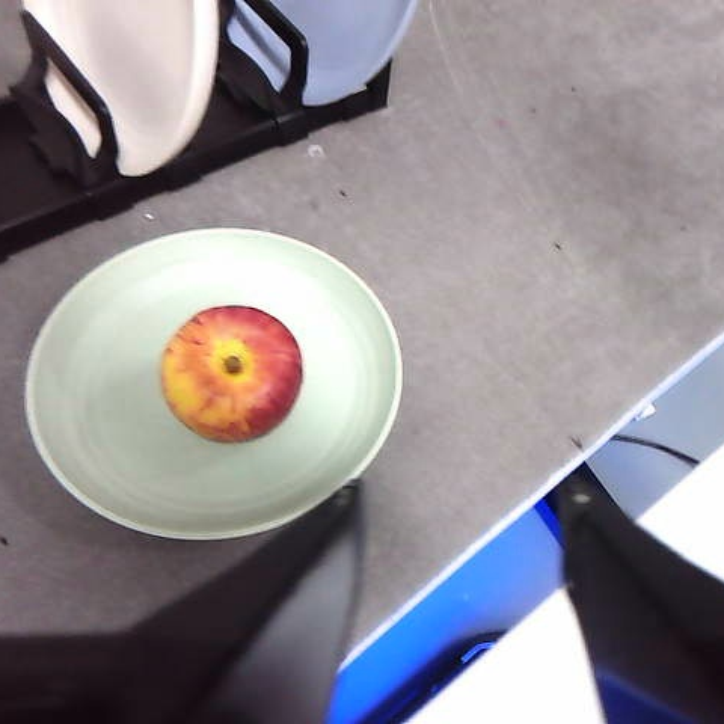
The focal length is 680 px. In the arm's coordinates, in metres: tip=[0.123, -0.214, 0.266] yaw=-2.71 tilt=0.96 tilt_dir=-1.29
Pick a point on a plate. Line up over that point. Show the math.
Plate: pixel (107, 433)
Going straight down, the gripper lands at: (354, 695)
Offset right in the image ~ -0.146 m
Offset up in the image ~ 0.126 m
Image right, in the arm's axes = (cos(yaw), sin(yaw)) = (cos(-2.71), sin(-2.71)) = (-0.908, -0.418)
Image up, in the arm's axes = (-sin(yaw), cos(yaw)) = (0.418, -0.908)
Move = offset right * image right + offset up * image up = -0.146 * (-0.908, -0.418) + 0.126 * (0.418, -0.908) = (0.185, -0.053) m
New position = tip + move = (0.123, -0.214) + (0.185, -0.053) = (0.308, -0.267) m
Distance to move = sqrt(0.185**2 + (-0.053)**2) = 0.192 m
Lined up before the move (within 0.02 m)? 0.192 >= 0.02, so no
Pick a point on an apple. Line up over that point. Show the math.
Apple: pixel (231, 370)
Going straight down, the gripper lands at: (354, 695)
Offset right in the image ~ -0.079 m
Offset up in the image ~ 0.135 m
Image right, in the arm's axes = (cos(yaw), sin(yaw)) = (cos(-2.71), sin(-2.71)) = (-0.908, -0.418)
Image up, in the arm's axes = (-sin(yaw), cos(yaw)) = (0.418, -0.908)
Move = offset right * image right + offset up * image up = -0.079 * (-0.908, -0.418) + 0.135 * (0.418, -0.908) = (0.128, -0.090) m
New position = tip + move = (0.123, -0.214) + (0.128, -0.090) = (0.251, -0.304) m
Distance to move = sqrt(0.128**2 + (-0.090)**2) = 0.156 m
Lined up before the move (within 0.02 m)? 0.156 >= 0.02, so no
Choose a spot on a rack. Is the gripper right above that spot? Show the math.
Rack: pixel (36, 187)
Going straight down, the gripper lands at: (354, 695)
Offset right in the image ~ -0.229 m
Offset up in the image ~ 0.287 m
Image right, in the arm's axes = (cos(yaw), sin(yaw)) = (cos(-2.71), sin(-2.71)) = (-0.908, -0.418)
Image up, in the arm's axes = (-sin(yaw), cos(yaw)) = (0.418, -0.908)
Move = offset right * image right + offset up * image up = -0.229 * (-0.908, -0.418) + 0.287 * (0.418, -0.908) = (0.328, -0.165) m
New position = tip + move = (0.123, -0.214) + (0.328, -0.165) = (0.451, -0.379) m
Distance to move = sqrt(0.328**2 + (-0.165)**2) = 0.367 m
Lined up (within 0.02 m)? 0.367 >= 0.02, so no
